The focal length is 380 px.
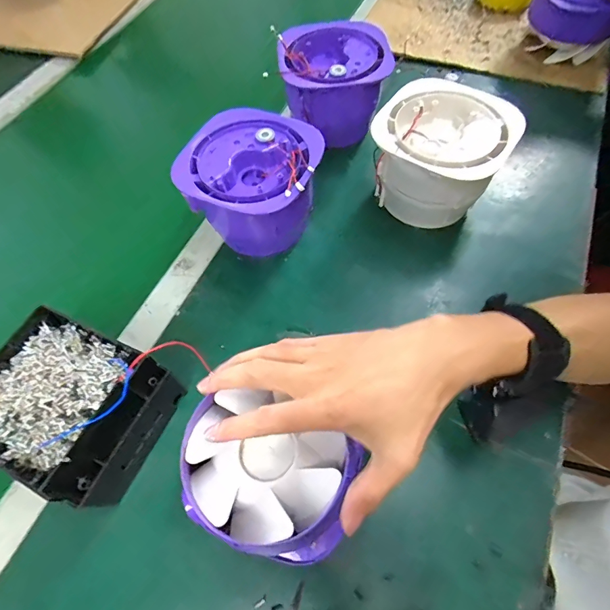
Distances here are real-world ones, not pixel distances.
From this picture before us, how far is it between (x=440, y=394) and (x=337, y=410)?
6.6cm

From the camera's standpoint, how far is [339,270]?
0.44 meters

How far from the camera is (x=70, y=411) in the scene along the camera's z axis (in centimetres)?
30.2

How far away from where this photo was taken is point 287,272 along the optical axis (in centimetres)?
44.0

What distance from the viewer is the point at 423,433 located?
23.2cm

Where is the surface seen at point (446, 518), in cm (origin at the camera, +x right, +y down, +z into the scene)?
(11.7, 17.6, 31.3)

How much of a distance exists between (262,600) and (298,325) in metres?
0.24

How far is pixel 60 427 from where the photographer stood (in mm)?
299

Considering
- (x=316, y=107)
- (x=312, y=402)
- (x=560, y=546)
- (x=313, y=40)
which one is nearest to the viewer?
(x=312, y=402)

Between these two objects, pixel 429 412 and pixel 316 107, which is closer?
pixel 429 412

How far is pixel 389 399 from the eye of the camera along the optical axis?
0.760 feet

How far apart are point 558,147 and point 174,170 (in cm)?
47.5

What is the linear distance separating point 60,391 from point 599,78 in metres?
0.71

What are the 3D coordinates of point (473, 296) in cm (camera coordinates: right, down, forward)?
(18.6, -0.9, 41.9)

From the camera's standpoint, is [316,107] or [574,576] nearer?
[574,576]

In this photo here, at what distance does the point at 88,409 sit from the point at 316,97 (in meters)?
0.43

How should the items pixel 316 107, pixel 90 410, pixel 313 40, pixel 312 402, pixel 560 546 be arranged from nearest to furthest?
pixel 312 402
pixel 90 410
pixel 560 546
pixel 316 107
pixel 313 40

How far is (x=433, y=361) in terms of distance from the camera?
240 mm

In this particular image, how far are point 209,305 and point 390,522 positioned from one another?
0.27m

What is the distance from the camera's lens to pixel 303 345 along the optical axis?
0.27 metres

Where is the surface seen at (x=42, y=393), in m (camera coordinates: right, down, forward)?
(-0.213, 0.071, 0.307)

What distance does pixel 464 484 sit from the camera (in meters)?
0.33

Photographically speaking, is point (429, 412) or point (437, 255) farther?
point (437, 255)
